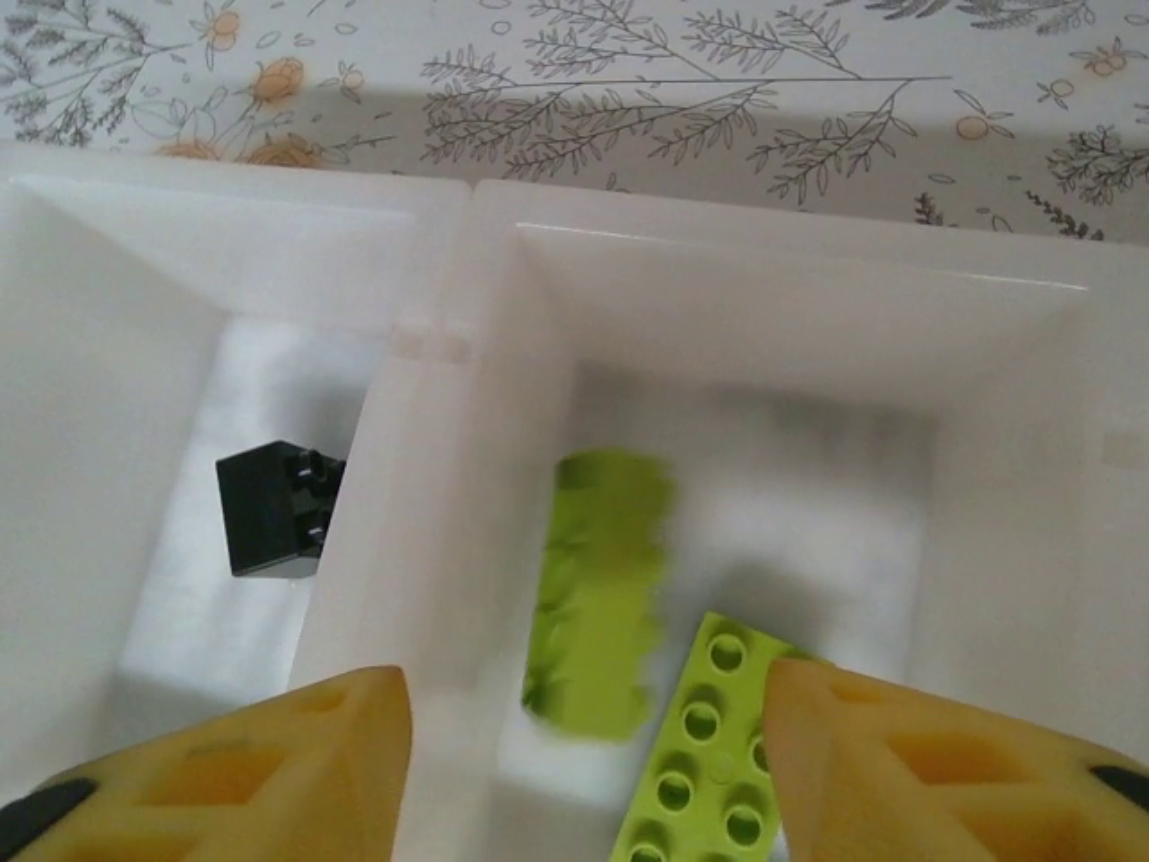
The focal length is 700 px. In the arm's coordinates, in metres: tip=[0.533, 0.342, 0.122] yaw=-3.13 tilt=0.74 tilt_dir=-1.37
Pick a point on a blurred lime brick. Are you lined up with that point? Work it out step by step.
Blurred lime brick: pixel (602, 593)
Going straight down, the gripper lands at: (643, 670)
Error right in the image ~ -0.009 m
Error up in the image ~ 0.018 m
Image right, in the arm's axes = (cos(yaw), sin(yaw)) = (cos(-3.13), sin(-3.13)) = (-1.000, -0.012)
Image up, in the arm's axes = (-sin(yaw), cos(yaw)) = (0.012, -1.000)
Move = error right * image right + error up * image up = -0.009 * (-1.000, -0.012) + 0.018 * (0.012, -1.000) = (0.009, -0.018) m
New position = tip + move = (0.533, 0.342) + (0.009, -0.018) = (0.542, 0.324) m
Distance to move = sqrt(0.009**2 + (-0.018)**2) = 0.02012 m
Lined up (within 0.02 m)? 0.02012 >= 0.02, so no
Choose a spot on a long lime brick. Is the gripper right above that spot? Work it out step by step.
Long lime brick: pixel (704, 764)
Going straight down, the gripper lands at: (643, 670)
Error right in the image ~ 0.014 m
Error up in the image ~ -0.020 m
Image right, in the arm's axes = (cos(yaw), sin(yaw)) = (cos(-3.13), sin(-3.13)) = (-1.000, -0.012)
Image up, in the arm's axes = (-sin(yaw), cos(yaw)) = (0.012, -1.000)
Move = error right * image right + error up * image up = 0.014 * (-1.000, -0.012) + (-0.020) * (0.012, -1.000) = (-0.014, 0.020) m
New position = tip + move = (0.533, 0.342) + (-0.014, 0.020) = (0.519, 0.362) m
Distance to move = sqrt((-0.014)**2 + 0.020**2) = 0.024 m
Lined up (within 0.02 m)? 0.024 >= 0.02, so no
